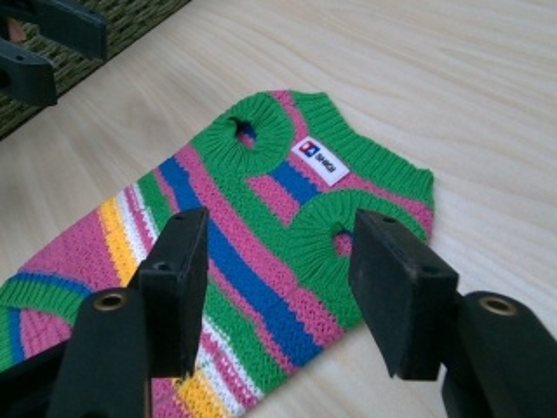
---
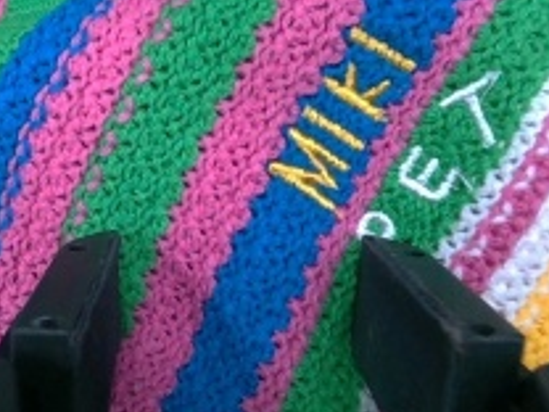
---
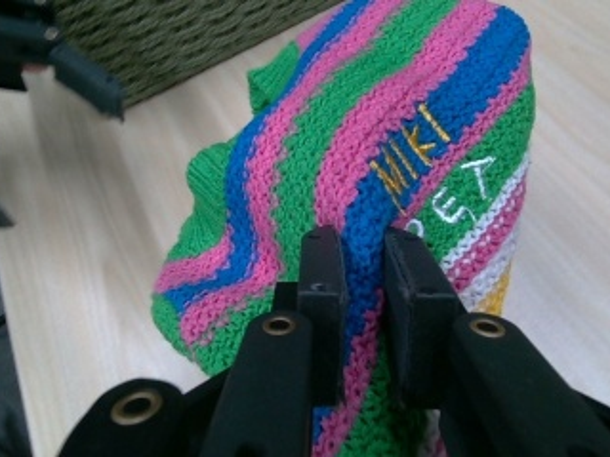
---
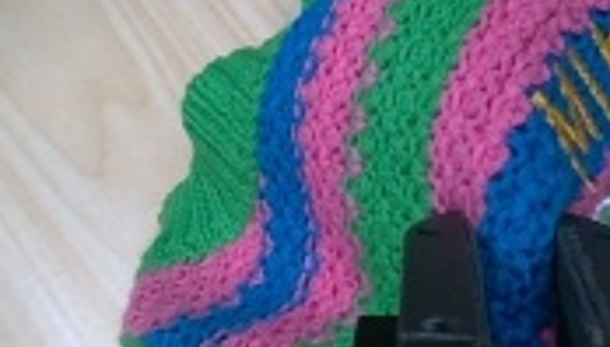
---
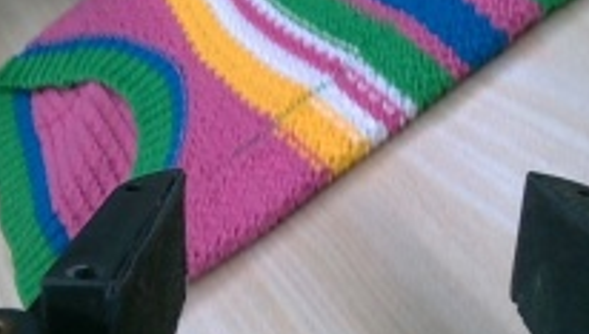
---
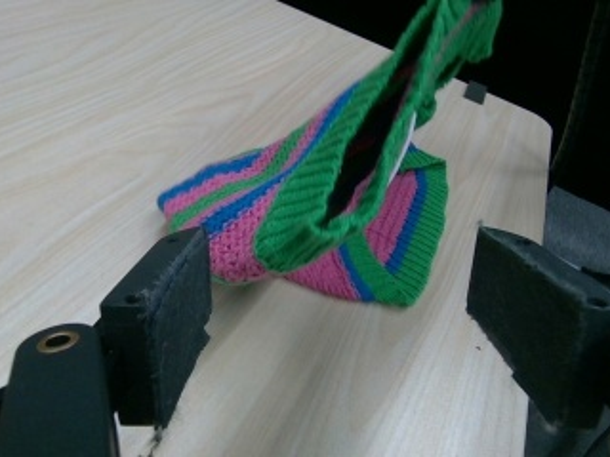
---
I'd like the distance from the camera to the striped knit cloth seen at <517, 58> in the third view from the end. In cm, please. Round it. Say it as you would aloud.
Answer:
ten centimetres
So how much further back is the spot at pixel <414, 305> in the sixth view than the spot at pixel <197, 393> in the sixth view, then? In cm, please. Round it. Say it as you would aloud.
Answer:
five centimetres
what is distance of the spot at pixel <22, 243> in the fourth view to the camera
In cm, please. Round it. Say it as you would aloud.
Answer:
twenty-two centimetres
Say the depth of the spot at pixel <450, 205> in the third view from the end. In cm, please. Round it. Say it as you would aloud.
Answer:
ten centimetres
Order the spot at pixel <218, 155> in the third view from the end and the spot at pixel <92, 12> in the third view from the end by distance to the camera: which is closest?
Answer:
the spot at pixel <218, 155> in the third view from the end
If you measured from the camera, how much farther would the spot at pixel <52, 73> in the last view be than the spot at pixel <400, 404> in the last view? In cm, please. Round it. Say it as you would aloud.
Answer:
eleven centimetres
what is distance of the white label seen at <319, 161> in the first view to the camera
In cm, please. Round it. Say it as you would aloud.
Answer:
twenty-two centimetres
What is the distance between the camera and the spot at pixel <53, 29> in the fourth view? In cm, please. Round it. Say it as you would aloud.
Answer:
twenty-four centimetres
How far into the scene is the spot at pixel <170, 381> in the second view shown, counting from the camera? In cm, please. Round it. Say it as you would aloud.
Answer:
eight centimetres
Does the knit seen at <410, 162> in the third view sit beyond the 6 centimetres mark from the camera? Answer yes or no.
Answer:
yes
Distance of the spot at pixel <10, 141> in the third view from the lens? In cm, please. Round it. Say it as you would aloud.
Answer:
thirty-four centimetres
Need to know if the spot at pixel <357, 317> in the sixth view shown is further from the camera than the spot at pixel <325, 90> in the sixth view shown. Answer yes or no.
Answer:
no
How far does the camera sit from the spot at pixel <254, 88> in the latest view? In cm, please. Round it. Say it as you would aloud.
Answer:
thirty-three centimetres
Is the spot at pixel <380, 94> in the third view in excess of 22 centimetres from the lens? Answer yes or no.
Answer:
no
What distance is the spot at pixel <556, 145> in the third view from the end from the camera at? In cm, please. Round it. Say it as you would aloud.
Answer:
ten centimetres
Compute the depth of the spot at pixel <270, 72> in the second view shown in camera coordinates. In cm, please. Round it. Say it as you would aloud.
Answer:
ten centimetres
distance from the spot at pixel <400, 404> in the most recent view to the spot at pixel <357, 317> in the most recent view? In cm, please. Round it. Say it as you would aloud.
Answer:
four centimetres
